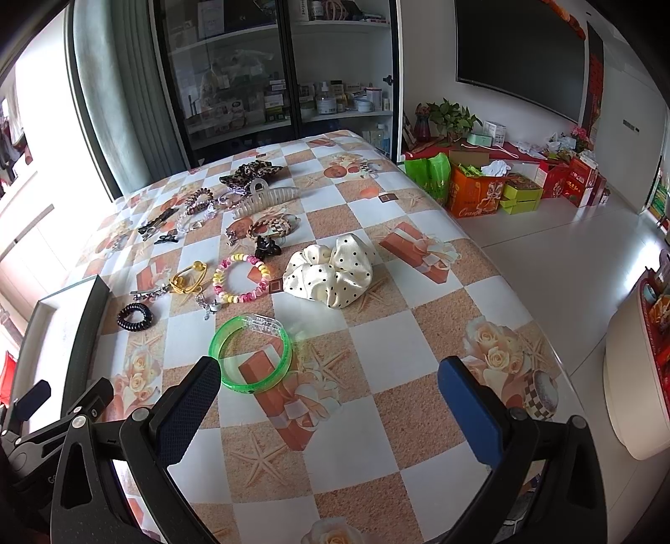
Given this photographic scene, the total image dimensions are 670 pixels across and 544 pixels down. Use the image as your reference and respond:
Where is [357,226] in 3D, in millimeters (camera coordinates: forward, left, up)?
(327, -38, 77)

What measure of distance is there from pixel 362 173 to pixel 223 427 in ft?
1.373

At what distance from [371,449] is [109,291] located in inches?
16.03

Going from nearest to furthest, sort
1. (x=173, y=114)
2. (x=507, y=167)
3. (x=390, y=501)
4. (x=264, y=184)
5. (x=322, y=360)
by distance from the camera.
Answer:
1. (x=390, y=501)
2. (x=322, y=360)
3. (x=264, y=184)
4. (x=173, y=114)
5. (x=507, y=167)

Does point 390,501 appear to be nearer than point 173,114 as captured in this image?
Yes

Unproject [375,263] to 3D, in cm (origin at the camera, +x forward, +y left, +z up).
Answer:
(28.1, -5.2, 2.4)

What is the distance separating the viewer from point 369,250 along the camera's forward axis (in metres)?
0.292

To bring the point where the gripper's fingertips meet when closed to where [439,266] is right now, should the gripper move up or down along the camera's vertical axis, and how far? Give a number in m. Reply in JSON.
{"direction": "up", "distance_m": 0.058}

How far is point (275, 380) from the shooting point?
20.2 cm

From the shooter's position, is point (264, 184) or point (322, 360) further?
point (264, 184)

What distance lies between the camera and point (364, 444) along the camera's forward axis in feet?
0.534

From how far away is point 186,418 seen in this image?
7.4cm

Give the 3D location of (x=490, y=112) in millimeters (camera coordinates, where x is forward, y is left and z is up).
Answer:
(1209, -1126, 1202)

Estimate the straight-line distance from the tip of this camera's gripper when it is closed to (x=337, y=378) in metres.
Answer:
0.082

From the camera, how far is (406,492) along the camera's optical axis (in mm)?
133

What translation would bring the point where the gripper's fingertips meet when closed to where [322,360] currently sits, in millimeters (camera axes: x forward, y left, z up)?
(83, 6, -27)

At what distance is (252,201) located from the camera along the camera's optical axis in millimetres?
359

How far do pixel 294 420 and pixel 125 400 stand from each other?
0.185 meters

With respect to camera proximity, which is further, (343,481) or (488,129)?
(488,129)

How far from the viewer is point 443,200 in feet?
4.009

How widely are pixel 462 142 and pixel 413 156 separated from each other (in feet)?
1.633

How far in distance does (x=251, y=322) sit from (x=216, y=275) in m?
0.082

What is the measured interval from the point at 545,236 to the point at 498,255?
52.6 centimetres

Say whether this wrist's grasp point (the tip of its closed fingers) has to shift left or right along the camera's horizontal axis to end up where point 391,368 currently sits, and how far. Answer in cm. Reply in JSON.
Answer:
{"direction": "right", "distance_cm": 5.1}

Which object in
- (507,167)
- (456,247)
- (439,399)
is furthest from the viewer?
(507,167)

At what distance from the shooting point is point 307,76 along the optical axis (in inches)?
33.49

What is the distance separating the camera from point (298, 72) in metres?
0.826
